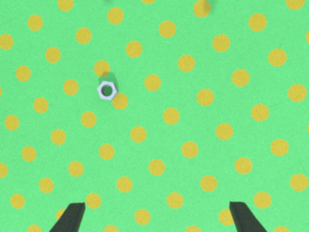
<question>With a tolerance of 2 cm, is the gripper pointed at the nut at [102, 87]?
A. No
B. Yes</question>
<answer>A</answer>
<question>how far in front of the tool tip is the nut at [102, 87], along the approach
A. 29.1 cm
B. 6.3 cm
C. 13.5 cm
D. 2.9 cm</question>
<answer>C</answer>
